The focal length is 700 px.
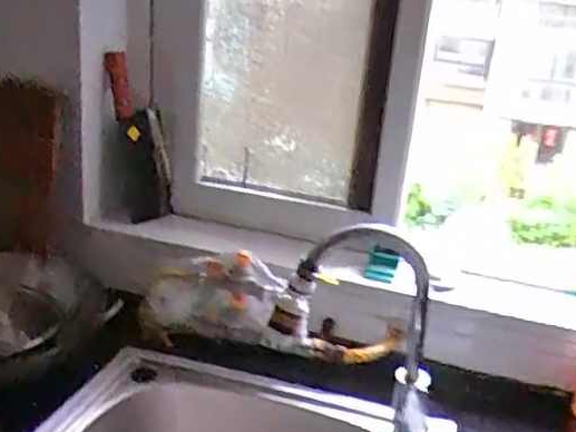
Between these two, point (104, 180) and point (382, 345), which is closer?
point (382, 345)

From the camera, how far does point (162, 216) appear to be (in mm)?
1269

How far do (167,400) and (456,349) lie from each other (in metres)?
0.458

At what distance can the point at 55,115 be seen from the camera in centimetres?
113.7

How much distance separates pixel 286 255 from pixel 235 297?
185mm

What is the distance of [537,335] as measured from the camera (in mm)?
1024

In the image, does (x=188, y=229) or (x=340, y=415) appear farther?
(x=188, y=229)

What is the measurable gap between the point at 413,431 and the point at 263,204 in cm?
46.8

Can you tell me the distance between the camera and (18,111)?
1136 mm

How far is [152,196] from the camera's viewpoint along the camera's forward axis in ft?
4.082

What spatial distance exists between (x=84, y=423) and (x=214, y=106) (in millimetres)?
539

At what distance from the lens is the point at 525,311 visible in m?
1.050

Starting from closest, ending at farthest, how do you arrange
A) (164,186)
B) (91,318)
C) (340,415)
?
(340,415) < (91,318) < (164,186)

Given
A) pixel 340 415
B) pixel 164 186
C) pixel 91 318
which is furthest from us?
pixel 164 186

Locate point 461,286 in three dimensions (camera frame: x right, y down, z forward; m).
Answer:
(0.280, 0.114, 1.109)

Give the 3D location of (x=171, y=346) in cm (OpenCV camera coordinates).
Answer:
(-18.2, 20.5, 109.1)

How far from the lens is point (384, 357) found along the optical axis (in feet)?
3.401

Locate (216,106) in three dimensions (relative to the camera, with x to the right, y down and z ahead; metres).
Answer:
(-0.117, -0.181, 1.169)

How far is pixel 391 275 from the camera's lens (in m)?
1.056

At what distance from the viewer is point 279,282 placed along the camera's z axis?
101.6cm

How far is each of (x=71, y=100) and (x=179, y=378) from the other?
47.7cm

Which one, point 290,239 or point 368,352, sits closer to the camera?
point 368,352

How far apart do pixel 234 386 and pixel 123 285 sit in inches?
9.32
